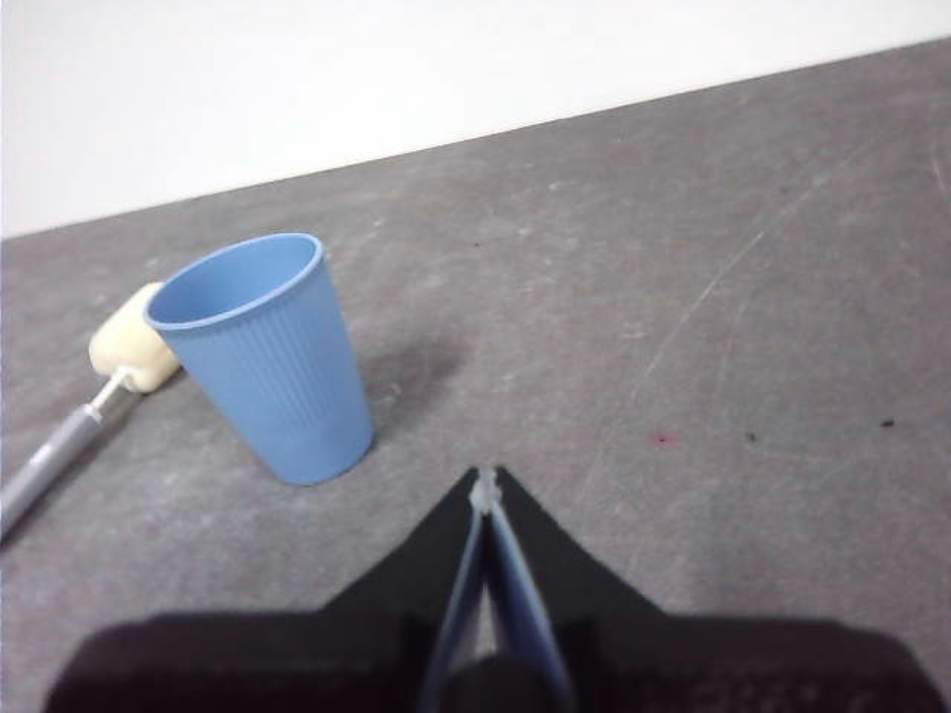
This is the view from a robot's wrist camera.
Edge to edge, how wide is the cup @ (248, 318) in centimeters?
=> 6.8
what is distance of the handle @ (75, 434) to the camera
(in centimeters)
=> 39.3
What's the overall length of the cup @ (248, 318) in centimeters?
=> 12.2
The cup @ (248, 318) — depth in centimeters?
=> 27.3
